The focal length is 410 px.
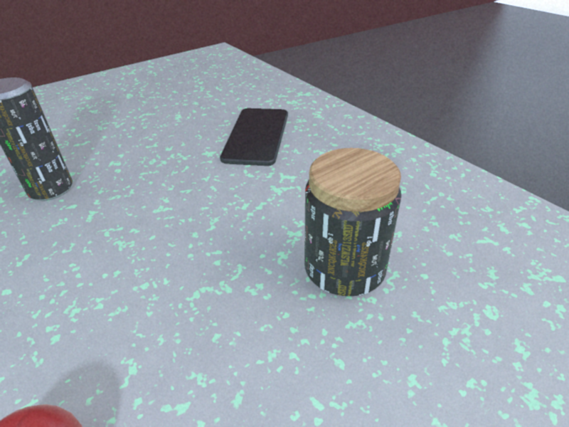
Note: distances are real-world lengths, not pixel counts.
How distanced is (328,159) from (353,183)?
0.126 feet

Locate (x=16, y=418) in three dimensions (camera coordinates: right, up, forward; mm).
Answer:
(-158, -121, 240)

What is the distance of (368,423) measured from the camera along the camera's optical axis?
0.937 ft

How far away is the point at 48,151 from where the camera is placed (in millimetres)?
464

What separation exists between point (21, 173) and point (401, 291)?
0.43 meters

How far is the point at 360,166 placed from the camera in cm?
32.9

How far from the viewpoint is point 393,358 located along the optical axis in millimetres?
323

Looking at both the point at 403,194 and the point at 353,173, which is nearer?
the point at 353,173

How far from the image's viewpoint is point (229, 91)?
73.1cm

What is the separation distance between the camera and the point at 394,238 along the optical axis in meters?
0.43

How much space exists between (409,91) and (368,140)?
225.2cm

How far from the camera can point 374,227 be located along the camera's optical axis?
31.4cm

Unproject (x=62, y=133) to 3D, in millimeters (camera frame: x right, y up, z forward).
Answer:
(-339, 122, 625)

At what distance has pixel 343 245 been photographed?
325 millimetres

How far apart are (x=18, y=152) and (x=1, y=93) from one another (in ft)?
0.21

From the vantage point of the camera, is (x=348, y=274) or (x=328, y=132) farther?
(x=328, y=132)

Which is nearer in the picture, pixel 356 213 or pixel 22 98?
pixel 356 213

